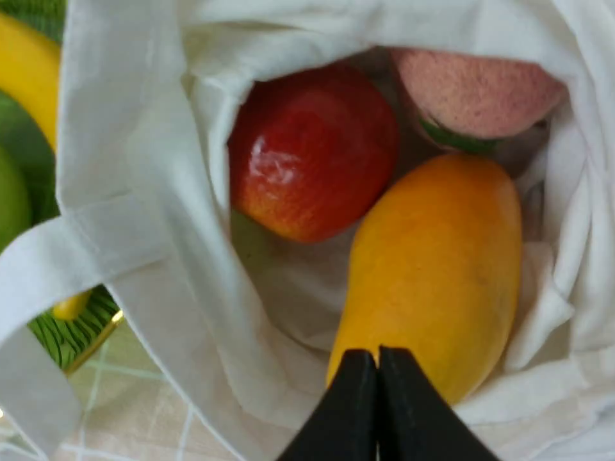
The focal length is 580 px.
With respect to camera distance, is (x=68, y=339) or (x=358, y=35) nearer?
(x=358, y=35)

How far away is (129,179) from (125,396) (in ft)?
0.448

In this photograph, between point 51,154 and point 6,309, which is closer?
point 6,309

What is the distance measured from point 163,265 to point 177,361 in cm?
3.2

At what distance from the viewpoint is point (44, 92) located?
0.236 m

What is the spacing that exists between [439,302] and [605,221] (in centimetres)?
8.1

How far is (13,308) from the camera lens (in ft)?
0.580

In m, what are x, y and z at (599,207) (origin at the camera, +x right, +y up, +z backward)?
(0.114, 0.009, -0.221)

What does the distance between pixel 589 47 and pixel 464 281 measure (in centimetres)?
8.8

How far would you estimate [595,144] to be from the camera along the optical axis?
0.691 ft

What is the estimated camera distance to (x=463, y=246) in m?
0.200

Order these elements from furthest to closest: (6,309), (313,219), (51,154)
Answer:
(51,154) > (313,219) > (6,309)

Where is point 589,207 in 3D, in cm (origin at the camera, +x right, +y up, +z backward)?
(11.2, 0.9, -22.5)

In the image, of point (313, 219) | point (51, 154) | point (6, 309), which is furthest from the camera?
point (51, 154)

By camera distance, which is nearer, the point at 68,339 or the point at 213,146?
the point at 213,146

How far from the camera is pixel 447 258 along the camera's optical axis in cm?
19.6

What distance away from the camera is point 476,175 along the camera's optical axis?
22.0 centimetres

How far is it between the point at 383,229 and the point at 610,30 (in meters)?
0.099

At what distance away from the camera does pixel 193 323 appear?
20.4 centimetres

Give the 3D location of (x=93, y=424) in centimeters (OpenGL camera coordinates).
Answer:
(-10.1, -9.3, -28.4)

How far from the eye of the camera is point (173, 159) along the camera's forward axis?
0.646 ft

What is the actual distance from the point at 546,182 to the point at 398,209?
79 millimetres

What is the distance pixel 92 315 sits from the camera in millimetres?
258
